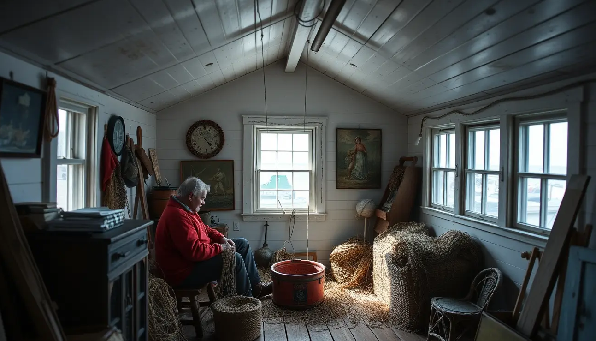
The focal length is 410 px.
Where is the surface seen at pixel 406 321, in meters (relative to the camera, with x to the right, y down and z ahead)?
(0.96, 1.34, 3.65)

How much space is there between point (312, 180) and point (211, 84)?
1.78m

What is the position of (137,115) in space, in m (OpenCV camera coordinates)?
(-1.70, -0.58, 4.38)

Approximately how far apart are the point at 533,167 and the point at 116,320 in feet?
10.3

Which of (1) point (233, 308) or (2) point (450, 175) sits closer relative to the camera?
(1) point (233, 308)

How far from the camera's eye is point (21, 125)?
2.23 metres

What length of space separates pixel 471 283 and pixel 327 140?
2.54 metres

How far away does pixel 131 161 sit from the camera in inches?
154

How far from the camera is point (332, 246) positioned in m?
5.49

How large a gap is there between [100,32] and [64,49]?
0.77ft

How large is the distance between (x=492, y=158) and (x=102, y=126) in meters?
3.45

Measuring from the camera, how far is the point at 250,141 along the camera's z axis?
5.32 meters

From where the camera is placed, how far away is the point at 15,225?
175 centimetres

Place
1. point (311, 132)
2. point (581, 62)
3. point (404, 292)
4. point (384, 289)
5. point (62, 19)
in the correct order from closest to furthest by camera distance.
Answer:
point (62, 19), point (581, 62), point (404, 292), point (384, 289), point (311, 132)

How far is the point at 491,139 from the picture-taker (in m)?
3.84

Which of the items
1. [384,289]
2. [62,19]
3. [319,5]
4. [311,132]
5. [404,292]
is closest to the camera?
[62,19]

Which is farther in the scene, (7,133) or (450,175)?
(450,175)

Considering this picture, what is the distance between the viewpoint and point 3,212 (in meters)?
1.73

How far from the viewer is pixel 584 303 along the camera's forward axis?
7.52ft

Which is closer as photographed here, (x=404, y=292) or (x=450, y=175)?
(x=404, y=292)

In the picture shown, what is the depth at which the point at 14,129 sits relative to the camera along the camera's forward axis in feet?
7.09

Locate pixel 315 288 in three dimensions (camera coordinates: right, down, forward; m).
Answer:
(0.17, 1.15, 4.05)

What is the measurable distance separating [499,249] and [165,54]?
10.4 feet
